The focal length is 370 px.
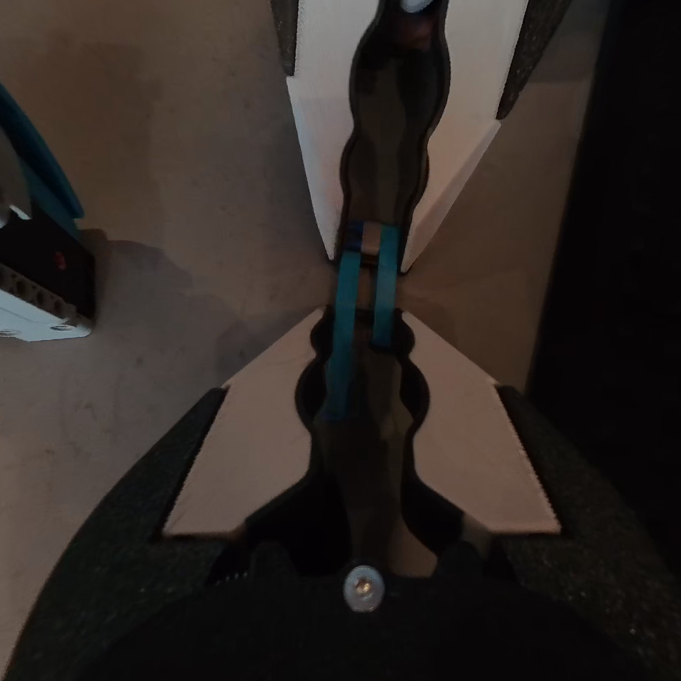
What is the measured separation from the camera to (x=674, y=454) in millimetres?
134

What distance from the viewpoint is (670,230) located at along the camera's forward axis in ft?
0.529

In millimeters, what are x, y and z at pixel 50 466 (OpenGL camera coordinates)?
(-97, -42, -133)

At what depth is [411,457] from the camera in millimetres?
74

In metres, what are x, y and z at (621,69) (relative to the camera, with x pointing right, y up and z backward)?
(0.153, 0.147, -0.193)

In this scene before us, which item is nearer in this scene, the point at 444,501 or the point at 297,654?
the point at 297,654

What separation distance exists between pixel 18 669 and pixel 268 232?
5.65 inches

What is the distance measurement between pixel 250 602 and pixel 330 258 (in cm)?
12.8

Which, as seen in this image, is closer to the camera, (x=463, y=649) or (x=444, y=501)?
(x=463, y=649)

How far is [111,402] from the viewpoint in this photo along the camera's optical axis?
0.459ft

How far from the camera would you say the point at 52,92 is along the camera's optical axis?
0.169 m

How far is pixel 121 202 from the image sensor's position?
160 millimetres

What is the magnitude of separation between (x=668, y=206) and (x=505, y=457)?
0.176 meters

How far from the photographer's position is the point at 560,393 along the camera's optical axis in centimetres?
14.4

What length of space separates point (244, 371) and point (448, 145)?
0.103 m

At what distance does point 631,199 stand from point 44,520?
26.6cm

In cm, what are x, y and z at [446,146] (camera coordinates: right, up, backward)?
(3.8, 6.7, -12.8)

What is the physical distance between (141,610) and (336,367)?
9.9cm

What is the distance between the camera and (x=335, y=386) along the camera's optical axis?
0.144 meters

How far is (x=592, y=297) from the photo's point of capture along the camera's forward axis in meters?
0.153
